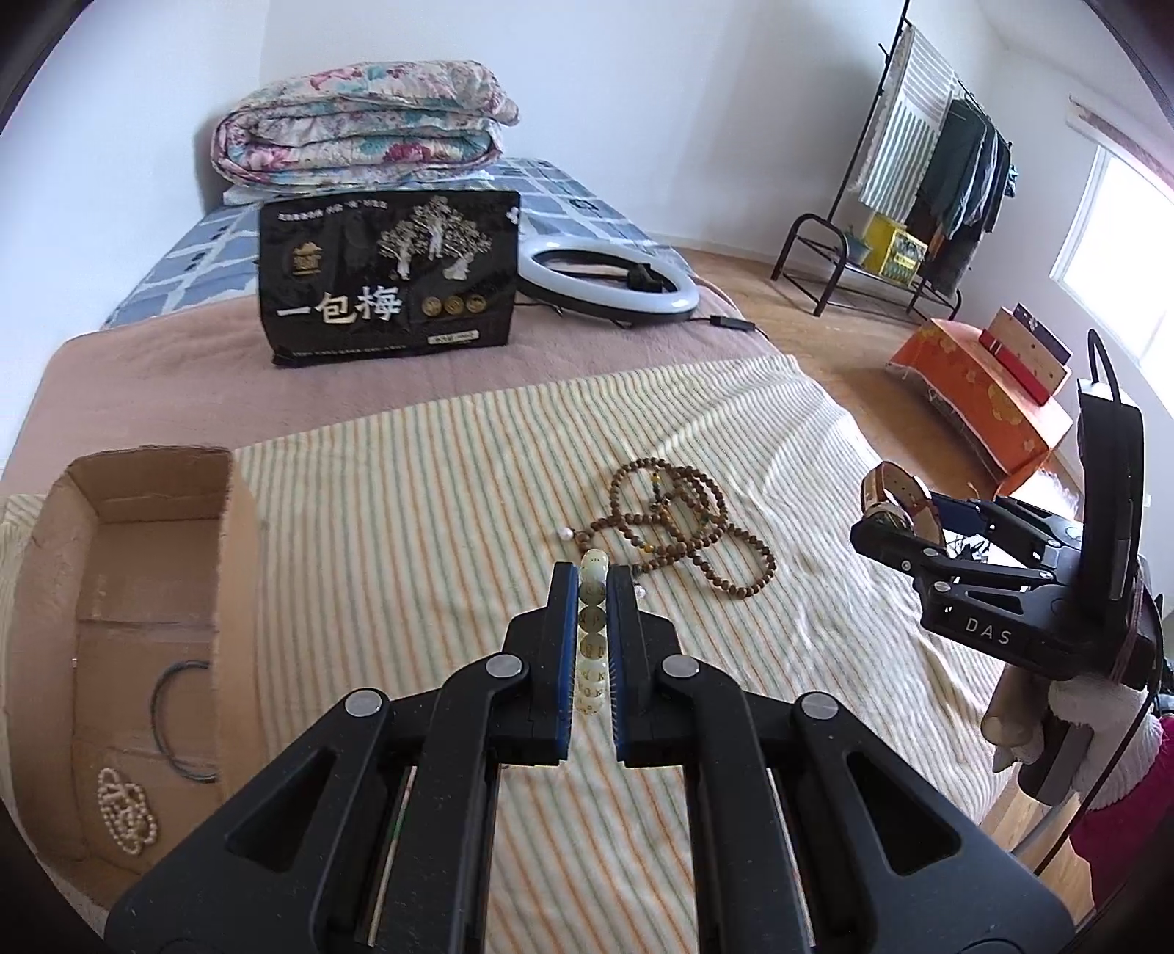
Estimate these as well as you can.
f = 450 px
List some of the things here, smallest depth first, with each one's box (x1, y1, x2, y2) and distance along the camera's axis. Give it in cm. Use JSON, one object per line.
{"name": "black snack bag", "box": [258, 190, 519, 366], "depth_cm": 31.9}
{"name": "brown bead necklace", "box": [572, 458, 777, 598], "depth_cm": 33.4}
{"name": "white ring light", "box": [519, 236, 699, 321], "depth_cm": 50.5}
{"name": "yellow box", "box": [862, 213, 927, 285], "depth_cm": 161.6}

